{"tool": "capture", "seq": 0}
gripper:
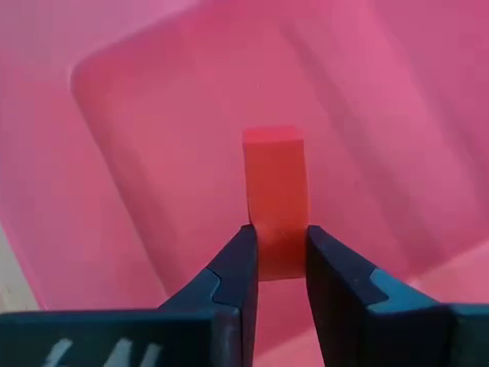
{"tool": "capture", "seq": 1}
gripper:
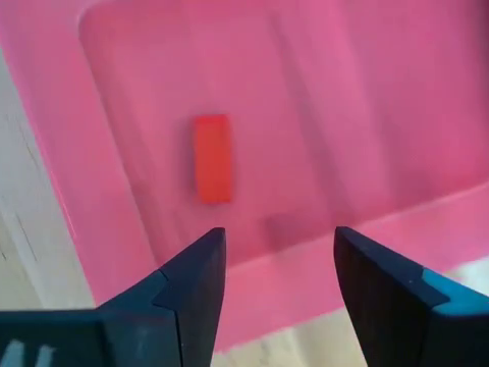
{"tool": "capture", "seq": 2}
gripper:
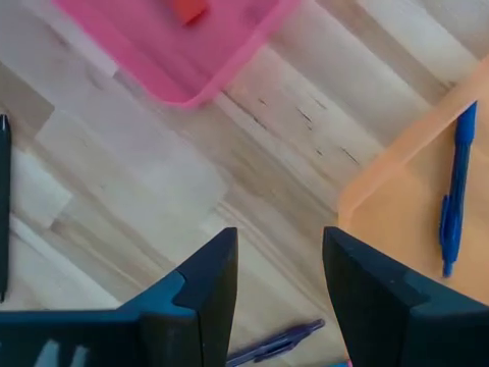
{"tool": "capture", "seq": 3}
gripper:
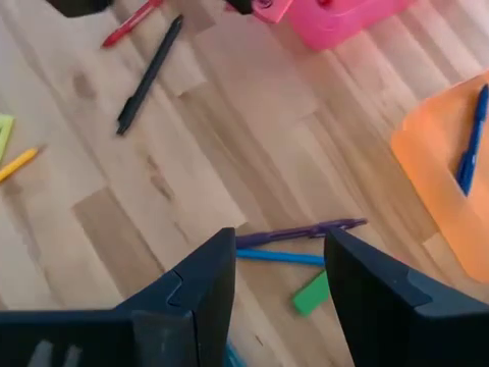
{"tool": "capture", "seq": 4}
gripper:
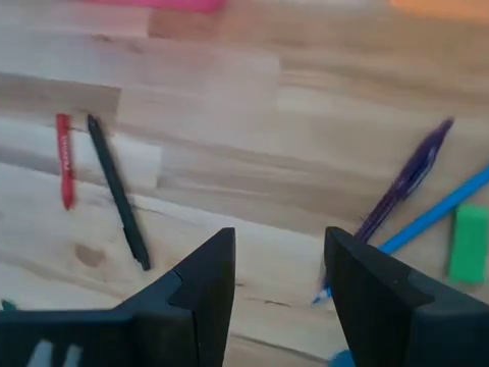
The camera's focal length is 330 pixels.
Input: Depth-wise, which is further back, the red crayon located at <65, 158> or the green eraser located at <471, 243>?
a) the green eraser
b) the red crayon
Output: b
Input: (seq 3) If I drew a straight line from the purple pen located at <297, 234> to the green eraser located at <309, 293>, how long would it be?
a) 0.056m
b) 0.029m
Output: a
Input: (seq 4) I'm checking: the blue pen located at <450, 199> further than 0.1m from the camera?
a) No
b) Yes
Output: b
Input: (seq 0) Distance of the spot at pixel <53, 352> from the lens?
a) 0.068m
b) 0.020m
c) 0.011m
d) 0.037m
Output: d
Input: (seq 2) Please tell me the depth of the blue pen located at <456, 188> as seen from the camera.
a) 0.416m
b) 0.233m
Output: b
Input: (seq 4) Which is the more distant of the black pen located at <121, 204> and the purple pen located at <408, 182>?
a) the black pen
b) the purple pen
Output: a
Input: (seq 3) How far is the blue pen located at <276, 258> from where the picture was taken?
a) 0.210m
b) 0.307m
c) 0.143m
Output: b
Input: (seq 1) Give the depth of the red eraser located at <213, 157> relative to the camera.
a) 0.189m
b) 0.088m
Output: a
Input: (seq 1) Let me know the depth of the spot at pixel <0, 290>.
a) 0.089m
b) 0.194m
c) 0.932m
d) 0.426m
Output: b
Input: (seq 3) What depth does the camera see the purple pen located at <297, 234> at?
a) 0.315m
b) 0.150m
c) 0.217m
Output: a
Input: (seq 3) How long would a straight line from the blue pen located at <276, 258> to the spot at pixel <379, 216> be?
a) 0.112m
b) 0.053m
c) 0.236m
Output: a
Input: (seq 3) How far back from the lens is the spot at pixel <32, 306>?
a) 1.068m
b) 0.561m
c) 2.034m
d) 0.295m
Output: d
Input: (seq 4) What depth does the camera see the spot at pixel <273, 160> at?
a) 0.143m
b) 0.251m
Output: b
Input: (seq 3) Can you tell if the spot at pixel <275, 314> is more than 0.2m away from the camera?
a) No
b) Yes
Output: b
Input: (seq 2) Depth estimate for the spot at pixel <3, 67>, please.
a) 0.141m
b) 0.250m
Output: b
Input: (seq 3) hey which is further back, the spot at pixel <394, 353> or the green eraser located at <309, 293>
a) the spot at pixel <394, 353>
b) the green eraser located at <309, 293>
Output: b
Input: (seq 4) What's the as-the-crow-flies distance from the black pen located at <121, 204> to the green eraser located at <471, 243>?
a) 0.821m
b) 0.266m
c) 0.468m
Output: b
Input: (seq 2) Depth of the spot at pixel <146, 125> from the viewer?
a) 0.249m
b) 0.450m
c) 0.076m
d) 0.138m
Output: a
